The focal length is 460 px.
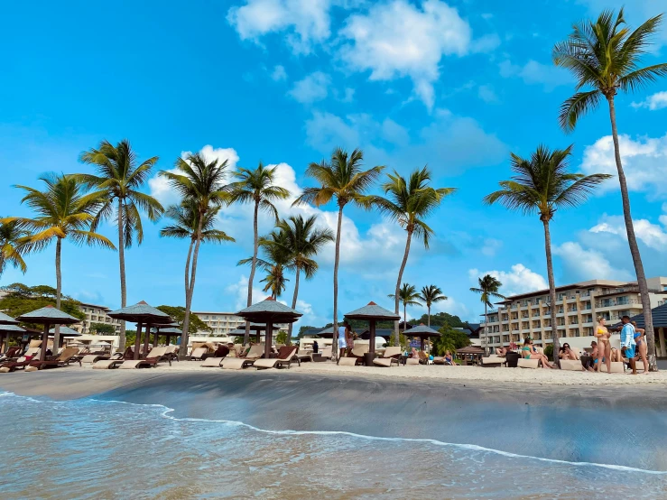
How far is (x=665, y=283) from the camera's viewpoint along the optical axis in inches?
2514

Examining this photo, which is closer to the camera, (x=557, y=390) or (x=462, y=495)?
(x=462, y=495)

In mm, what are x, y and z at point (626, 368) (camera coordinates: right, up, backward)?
(9121, -3691, -14211)

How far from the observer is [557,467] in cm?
514

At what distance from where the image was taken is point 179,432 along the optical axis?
694 centimetres

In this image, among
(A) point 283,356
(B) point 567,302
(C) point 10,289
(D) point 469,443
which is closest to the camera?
(D) point 469,443

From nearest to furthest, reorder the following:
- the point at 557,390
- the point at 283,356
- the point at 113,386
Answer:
the point at 557,390 → the point at 113,386 → the point at 283,356

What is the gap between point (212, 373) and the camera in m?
13.7

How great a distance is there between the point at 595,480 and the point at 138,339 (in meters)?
17.8

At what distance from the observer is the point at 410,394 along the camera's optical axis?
29.8ft

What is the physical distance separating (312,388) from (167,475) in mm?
5749

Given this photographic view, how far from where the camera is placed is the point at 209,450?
18.8ft

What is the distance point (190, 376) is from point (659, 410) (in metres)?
10.9

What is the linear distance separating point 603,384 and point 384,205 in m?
15.6

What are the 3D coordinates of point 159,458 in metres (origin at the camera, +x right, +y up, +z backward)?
(-2.03, -2.43, -5.32)

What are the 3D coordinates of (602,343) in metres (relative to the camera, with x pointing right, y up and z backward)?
(7.81, -2.71, -13.27)

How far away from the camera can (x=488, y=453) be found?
5.78 meters

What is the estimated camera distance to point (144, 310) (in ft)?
57.6

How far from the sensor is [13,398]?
1135 centimetres

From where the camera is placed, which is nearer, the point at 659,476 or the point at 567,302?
the point at 659,476

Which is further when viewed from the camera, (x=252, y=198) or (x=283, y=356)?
(x=252, y=198)

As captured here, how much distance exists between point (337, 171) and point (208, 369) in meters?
12.8

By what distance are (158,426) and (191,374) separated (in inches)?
251
